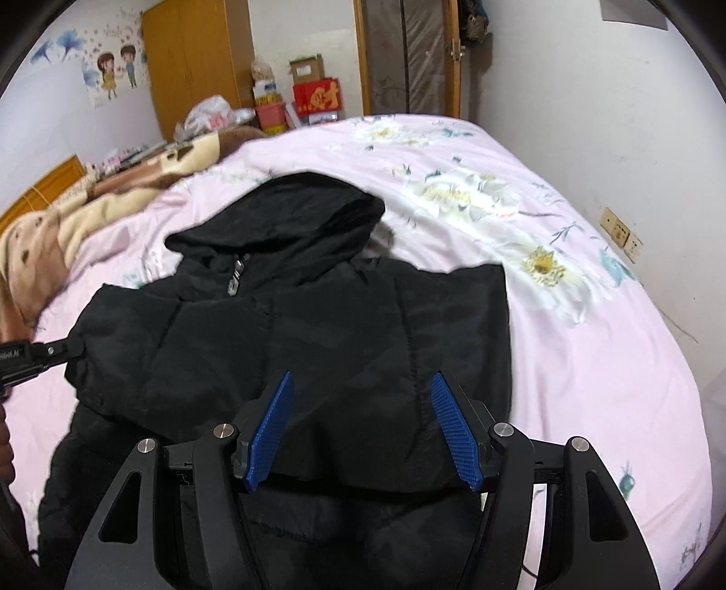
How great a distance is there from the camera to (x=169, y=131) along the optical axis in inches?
61.56

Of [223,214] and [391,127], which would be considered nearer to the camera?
[223,214]

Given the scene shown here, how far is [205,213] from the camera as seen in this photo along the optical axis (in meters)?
0.49

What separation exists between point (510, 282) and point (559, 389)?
0.12m

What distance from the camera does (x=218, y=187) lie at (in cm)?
54.2

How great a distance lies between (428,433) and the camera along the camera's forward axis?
16.4 centimetres

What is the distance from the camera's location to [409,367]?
0.650 ft

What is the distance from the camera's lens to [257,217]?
1.287 ft

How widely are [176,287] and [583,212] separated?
1.47 m

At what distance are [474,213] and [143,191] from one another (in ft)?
2.98

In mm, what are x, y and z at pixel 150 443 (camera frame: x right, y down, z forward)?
(-66, 43, 60)

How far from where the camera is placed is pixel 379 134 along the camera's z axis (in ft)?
2.50

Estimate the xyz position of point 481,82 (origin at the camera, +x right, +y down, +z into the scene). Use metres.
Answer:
(0.979, -1.817, 1.568)

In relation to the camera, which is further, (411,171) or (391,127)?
(391,127)

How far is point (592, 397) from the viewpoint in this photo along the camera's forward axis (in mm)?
164

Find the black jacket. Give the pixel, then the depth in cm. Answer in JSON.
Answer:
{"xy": [291, 345], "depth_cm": 22.6}

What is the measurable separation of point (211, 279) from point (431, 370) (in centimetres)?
27.5

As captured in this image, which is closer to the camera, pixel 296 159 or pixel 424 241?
pixel 424 241
